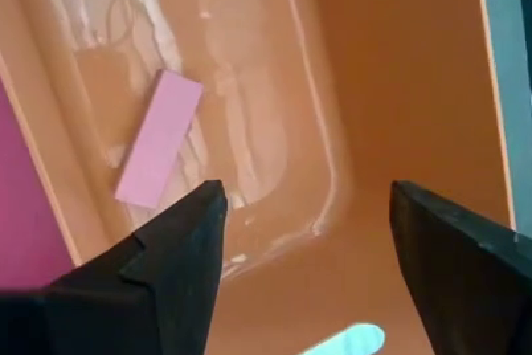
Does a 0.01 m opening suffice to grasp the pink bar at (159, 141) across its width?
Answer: No
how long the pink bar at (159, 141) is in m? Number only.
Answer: 0.075
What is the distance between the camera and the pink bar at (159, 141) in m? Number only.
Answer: 0.237
